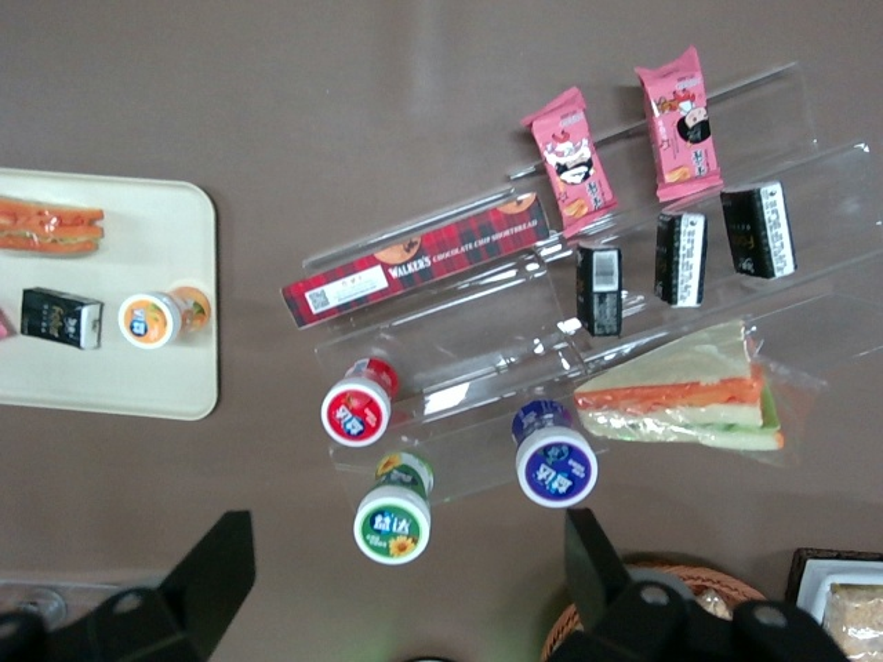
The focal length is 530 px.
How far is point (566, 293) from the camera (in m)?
0.561
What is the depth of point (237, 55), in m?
0.534
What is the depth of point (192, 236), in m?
0.571
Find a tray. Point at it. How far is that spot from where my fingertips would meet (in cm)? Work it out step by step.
Where the fingertips would meet: at (414, 514), depth ≈ 15.5 cm
Tray: at (153, 264), depth ≈ 57.9 cm
Ahead = object depth − fingertip depth = 57.9 − 15.5 = 42.4 cm
Right of the fingertips ≈ -31.2 cm
Down from the fingertips ≈ -12.8 cm
Distance = √(ahead² + right² + down²) = √(42.4² + (-31.2)² + (-12.8)²) = 54.2 cm
